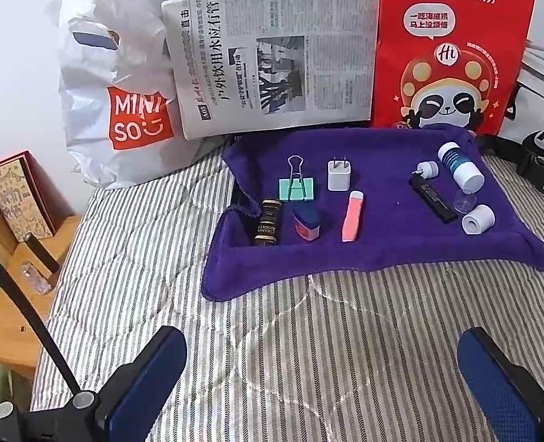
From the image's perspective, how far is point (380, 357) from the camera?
261 millimetres

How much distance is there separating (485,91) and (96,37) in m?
0.507

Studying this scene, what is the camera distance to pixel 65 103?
0.362m

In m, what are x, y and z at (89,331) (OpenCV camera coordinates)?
(-0.208, 0.117, 0.312)

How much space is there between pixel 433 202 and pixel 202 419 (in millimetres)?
342

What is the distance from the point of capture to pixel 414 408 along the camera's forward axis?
0.222m

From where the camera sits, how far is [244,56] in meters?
0.380

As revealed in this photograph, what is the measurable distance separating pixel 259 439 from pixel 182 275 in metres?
0.191

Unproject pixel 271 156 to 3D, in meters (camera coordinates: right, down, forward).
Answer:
(-0.002, -0.088, 0.447)

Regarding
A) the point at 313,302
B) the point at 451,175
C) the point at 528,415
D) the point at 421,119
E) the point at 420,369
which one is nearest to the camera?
the point at 528,415

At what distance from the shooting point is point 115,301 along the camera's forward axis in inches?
13.16

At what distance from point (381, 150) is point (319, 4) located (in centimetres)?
22.2

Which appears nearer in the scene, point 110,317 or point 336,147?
point 110,317

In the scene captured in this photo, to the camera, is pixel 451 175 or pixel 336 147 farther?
pixel 336 147

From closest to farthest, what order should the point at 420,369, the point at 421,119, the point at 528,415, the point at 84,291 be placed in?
the point at 528,415 < the point at 420,369 < the point at 84,291 < the point at 421,119

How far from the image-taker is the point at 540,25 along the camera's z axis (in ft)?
1.203

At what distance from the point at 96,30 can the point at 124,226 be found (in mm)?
251

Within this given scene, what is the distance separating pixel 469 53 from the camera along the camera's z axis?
0.350 meters

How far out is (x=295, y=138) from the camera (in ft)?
1.460

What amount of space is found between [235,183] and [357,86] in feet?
0.680

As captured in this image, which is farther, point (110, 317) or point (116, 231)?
point (116, 231)

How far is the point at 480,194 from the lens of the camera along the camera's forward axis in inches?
14.51

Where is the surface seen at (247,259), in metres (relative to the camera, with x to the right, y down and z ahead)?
(-0.024, 0.037, 0.313)
